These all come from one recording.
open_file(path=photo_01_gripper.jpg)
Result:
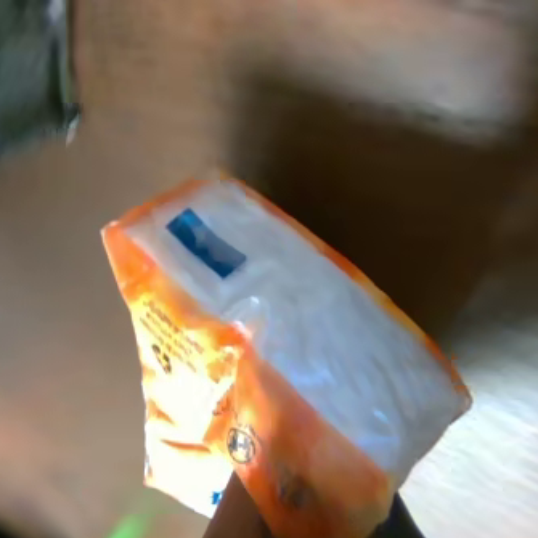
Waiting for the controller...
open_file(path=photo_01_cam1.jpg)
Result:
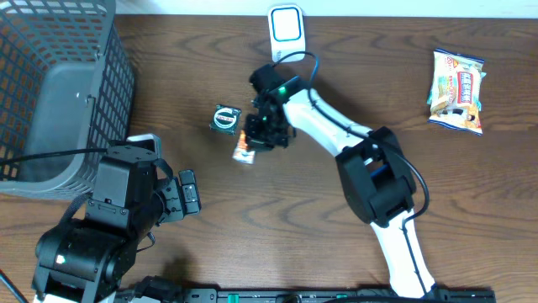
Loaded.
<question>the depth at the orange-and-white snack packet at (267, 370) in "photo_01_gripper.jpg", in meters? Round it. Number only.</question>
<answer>0.07</answer>
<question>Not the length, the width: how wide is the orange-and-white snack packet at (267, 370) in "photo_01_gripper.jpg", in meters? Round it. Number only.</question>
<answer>0.05</answer>
